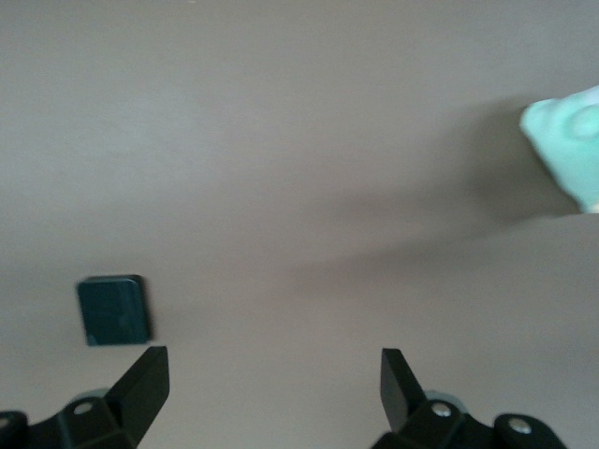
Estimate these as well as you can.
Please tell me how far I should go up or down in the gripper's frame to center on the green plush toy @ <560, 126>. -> Up by 5.0in
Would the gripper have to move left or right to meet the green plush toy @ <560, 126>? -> Right
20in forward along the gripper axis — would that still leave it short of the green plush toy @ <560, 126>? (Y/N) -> N
